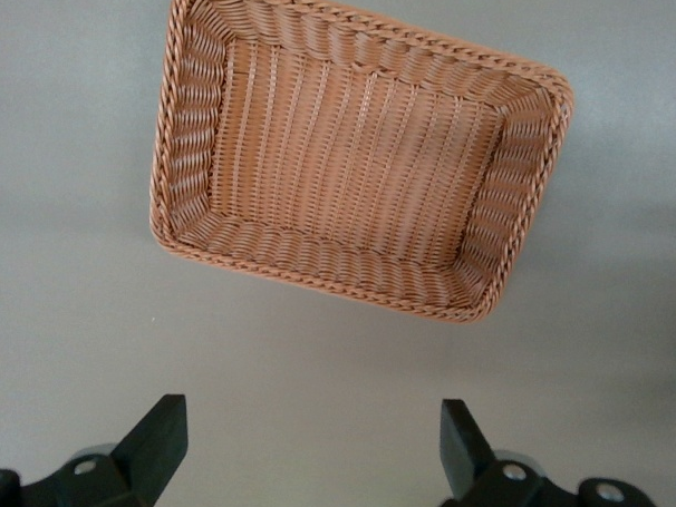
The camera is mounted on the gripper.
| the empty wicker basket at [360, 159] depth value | 43.8 centimeters |
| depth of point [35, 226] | 46.7 centimeters |
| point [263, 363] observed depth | 52.1 centimeters |
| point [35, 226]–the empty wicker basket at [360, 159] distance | 35.8 centimeters |
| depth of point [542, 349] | 51.1 centimeters |
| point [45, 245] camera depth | 47.4 centimeters |
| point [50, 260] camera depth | 47.9 centimeters |
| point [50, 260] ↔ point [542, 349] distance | 57.5 centimeters |
